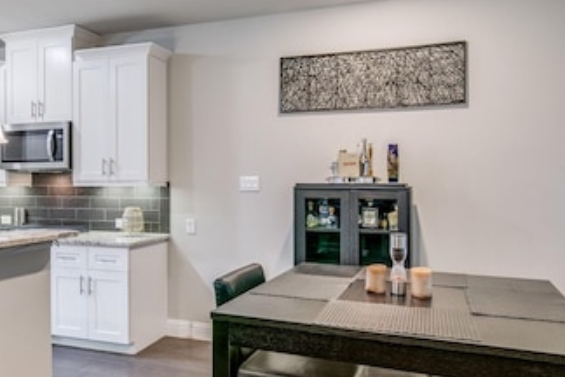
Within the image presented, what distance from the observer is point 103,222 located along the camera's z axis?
14.8ft

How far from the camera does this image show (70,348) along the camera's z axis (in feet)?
13.1

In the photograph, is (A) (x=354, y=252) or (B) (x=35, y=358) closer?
(B) (x=35, y=358)

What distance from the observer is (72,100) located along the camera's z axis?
4160mm

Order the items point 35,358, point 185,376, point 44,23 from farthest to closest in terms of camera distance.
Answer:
point 44,23
point 185,376
point 35,358

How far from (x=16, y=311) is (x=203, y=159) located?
2.05 metres

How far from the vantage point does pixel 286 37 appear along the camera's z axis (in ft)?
13.3

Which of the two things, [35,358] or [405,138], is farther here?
[405,138]

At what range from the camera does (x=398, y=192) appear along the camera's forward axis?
353 centimetres

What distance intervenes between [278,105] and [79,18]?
181 cm

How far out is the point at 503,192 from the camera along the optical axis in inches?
146

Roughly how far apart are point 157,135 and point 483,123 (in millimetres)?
2489

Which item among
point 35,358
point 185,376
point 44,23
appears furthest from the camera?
point 44,23

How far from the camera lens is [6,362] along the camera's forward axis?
8.23 feet

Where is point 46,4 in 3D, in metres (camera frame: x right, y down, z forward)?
(-1.81, -1.41, 3.66)

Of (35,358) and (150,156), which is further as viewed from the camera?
(150,156)

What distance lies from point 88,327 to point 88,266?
0.49 metres

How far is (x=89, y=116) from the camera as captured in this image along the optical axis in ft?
13.6

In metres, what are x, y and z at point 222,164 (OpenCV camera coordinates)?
(-0.52, -0.20, 4.22)

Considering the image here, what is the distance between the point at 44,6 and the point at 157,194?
1.77 meters

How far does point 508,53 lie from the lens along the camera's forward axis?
3.67 metres

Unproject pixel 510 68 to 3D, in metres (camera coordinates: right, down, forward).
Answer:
(1.54, -0.83, 3.67)

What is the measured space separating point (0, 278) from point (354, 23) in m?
3.01
